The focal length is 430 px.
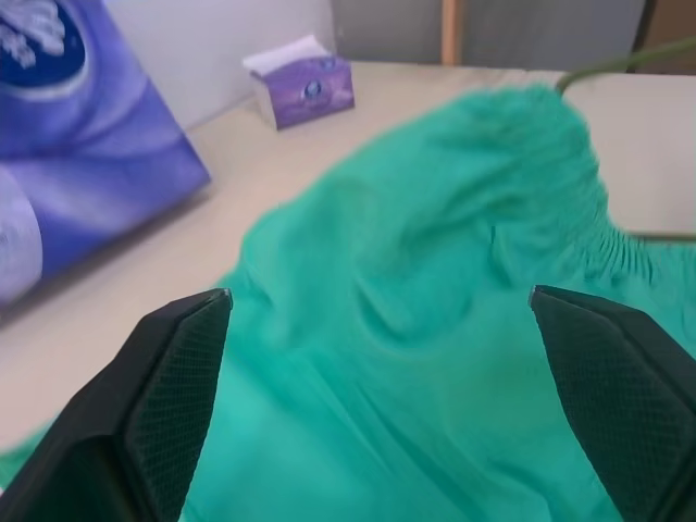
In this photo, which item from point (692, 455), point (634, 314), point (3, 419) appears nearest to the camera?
point (692, 455)

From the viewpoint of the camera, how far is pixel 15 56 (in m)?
0.288

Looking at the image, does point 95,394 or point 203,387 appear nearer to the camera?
point 95,394

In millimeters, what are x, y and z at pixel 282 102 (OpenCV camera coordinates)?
(-79, -195, 517)

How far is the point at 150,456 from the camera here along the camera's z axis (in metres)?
0.062

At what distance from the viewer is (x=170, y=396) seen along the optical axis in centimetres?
6.8

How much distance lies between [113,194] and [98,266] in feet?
0.200

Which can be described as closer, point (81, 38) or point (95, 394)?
point (95, 394)

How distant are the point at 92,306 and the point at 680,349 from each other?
0.339 meters

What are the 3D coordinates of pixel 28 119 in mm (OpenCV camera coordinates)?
(-221, -100, 292)

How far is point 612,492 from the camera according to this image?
0.077 m

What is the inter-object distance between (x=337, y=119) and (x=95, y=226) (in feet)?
1.114

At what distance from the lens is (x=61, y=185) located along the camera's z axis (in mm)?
306

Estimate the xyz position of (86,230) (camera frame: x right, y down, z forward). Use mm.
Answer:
(-197, -25, 320)

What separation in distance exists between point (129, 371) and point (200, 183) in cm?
34.9

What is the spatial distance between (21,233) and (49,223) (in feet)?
0.060

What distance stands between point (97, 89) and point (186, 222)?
0.124 meters

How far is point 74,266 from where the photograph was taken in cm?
34.4

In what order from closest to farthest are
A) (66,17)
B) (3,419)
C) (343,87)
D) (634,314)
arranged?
1. (634,314)
2. (3,419)
3. (66,17)
4. (343,87)

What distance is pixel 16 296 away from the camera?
0.977 feet

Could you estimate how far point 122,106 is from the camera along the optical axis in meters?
0.339

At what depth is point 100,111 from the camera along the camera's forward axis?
326mm

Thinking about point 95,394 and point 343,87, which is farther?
point 343,87
